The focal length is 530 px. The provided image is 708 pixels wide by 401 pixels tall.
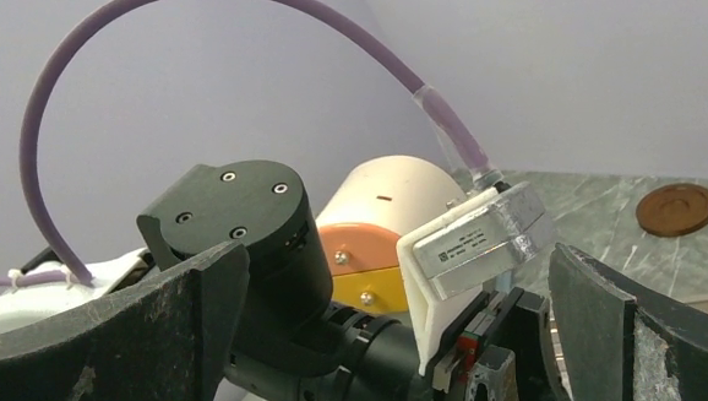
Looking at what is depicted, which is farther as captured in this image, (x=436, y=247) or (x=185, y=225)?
(x=185, y=225)

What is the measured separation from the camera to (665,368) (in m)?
0.074

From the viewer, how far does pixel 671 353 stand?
2.86 inches

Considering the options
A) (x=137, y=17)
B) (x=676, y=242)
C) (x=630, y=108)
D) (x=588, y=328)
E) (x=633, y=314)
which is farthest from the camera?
(x=137, y=17)

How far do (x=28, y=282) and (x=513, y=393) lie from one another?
0.386 m

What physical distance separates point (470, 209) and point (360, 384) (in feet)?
0.315

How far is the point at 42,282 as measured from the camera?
42.0 centimetres

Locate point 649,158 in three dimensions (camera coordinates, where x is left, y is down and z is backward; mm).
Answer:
(-484, -68, -816)

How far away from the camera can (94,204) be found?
0.828 metres

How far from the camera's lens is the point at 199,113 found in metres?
0.904

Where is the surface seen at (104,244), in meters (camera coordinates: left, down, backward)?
(0.367, 0.065, -0.838)

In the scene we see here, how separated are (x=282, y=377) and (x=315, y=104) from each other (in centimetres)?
82.2

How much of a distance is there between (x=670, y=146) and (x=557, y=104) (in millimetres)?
199

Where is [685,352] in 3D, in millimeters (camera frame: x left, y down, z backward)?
(-46, 21, -69)

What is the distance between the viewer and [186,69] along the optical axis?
89.0cm

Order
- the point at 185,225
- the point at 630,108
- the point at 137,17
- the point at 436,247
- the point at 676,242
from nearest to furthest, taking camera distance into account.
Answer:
1. the point at 436,247
2. the point at 185,225
3. the point at 676,242
4. the point at 630,108
5. the point at 137,17

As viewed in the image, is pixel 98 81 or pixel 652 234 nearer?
pixel 652 234

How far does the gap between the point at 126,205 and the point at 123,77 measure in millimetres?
192

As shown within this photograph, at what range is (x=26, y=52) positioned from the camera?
77.2 centimetres

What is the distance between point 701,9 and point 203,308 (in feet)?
2.458

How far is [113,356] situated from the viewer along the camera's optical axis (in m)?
0.090

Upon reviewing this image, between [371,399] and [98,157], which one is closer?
[371,399]

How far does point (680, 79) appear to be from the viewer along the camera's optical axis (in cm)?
70.4
